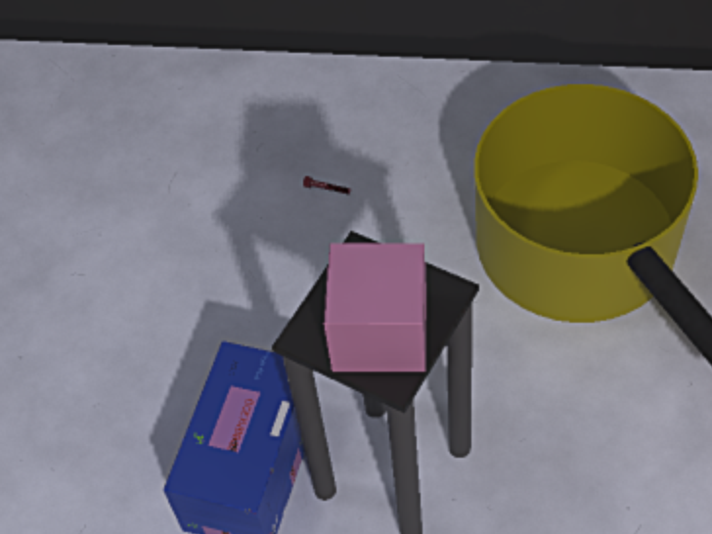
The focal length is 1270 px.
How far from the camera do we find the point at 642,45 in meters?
1.283

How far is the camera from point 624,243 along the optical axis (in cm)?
104.1

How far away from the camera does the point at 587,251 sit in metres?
1.039

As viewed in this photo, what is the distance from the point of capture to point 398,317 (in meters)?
0.700

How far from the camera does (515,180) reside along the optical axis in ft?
3.559

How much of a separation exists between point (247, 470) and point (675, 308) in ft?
1.049

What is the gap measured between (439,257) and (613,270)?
0.163 m

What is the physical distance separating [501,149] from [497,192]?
0.163 ft

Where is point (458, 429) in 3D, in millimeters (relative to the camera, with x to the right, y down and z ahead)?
(74, 117, 908)

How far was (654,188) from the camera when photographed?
1062 mm

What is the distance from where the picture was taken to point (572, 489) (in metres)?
0.926

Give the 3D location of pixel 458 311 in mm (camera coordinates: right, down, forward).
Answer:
(62, 27, 763)

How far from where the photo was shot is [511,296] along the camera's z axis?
1.016m

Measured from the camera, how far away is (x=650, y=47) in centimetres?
128.4

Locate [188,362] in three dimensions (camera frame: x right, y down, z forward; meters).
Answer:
(-0.133, 0.077, 1.011)

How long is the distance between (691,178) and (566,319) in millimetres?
145
